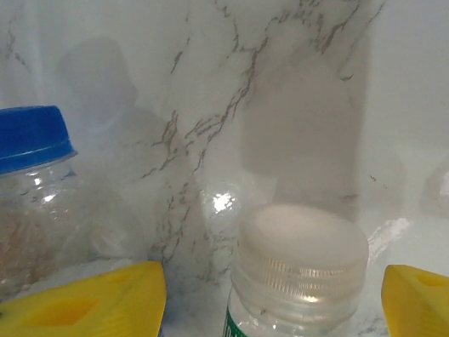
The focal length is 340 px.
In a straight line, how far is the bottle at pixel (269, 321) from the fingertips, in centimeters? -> Approximately 1.1cm.
